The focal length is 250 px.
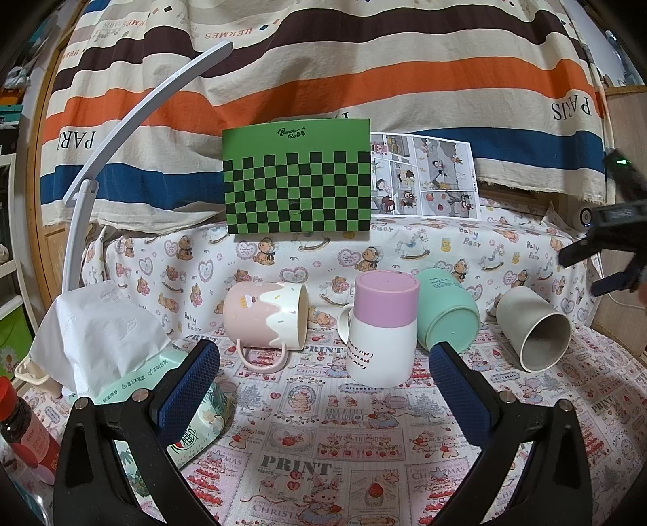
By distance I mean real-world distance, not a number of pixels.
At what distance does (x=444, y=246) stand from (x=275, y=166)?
0.236 m

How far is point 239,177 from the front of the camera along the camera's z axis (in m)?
0.267

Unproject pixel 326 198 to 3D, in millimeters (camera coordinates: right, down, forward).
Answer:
(5, -81, 274)

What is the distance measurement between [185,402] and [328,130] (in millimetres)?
274

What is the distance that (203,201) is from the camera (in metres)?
0.351

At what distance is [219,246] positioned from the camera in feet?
1.041

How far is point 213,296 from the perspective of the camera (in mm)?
329

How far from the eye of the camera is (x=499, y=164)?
1.121 ft

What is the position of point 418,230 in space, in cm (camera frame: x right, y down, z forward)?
(12.5, -5.2, 30.1)

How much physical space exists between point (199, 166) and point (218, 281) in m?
0.180

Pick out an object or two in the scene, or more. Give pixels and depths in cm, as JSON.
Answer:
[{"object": "green-and-black checkered cardboard box", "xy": [298, 182], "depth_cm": 26.8}]

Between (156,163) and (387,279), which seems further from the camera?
(156,163)

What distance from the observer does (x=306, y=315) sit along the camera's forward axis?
34.0 cm

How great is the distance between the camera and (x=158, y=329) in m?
0.180

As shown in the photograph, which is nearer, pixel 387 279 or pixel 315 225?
pixel 387 279

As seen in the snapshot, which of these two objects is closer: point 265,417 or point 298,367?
point 265,417

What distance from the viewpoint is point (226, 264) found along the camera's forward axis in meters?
0.318

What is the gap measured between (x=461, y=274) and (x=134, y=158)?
1.735 feet
